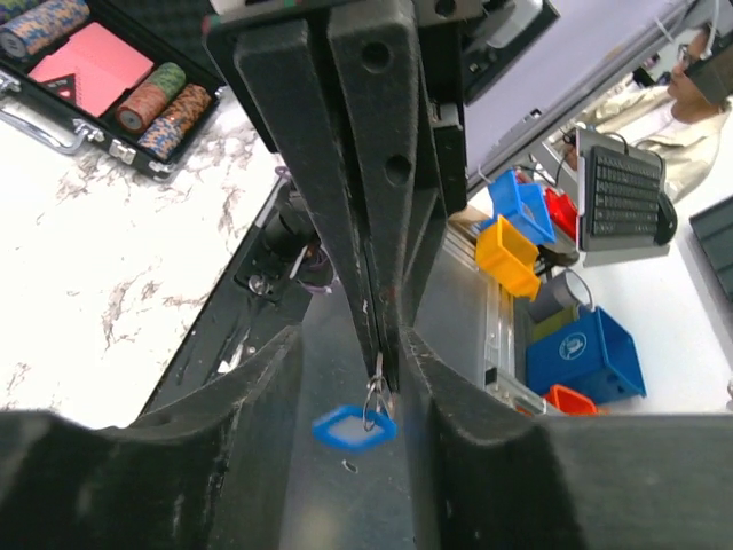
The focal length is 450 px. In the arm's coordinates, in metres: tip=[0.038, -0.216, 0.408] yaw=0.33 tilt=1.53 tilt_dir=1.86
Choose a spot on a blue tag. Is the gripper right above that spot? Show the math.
Blue tag: pixel (339, 430)
Spot straight below the gripper: (98, 509)
Error right in the picture: about 0.012 m
Error up in the picture: about -0.022 m (as if seen from straight overhead; perspective puts the point's pixel above the landing spot)
Picture right, in the arm's axes = (cos(yaw), sin(yaw)) = (cos(0.33), sin(0.33)) = (0.946, 0.324)
Picture up, in the arm's axes = (-sin(yaw), cos(yaw)) = (-0.324, 0.946)
Move = error right * picture right + error up * picture up = 0.012 * (0.946, 0.324) + (-0.022) * (-0.324, 0.946) = (0.018, -0.017) m
Target = tip + move = (0.038, -0.216) + (0.018, -0.017) = (0.056, -0.233) m
Length of the move = sqrt(0.018^2 + (-0.017)^2) = 0.025 m
Lined up (within 0.02 m)? 0.025 >= 0.02, so no
